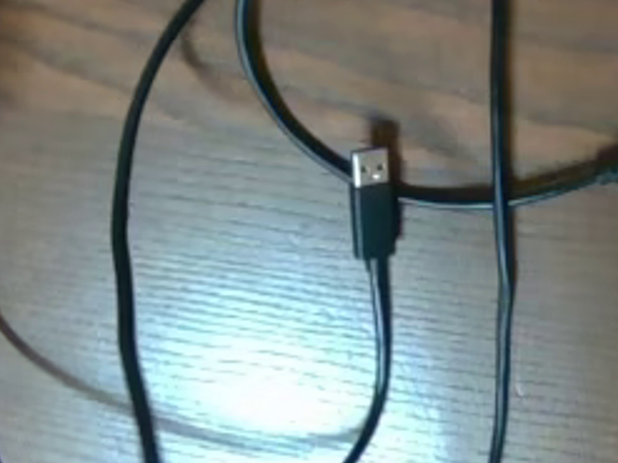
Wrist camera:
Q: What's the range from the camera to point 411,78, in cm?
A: 28.6 cm.
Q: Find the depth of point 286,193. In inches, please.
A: 12.0 in.
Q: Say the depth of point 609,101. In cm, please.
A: 27.3 cm.
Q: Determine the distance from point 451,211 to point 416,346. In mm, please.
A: 54 mm.
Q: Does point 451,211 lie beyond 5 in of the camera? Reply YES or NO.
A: YES.
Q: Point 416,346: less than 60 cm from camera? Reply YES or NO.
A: YES.
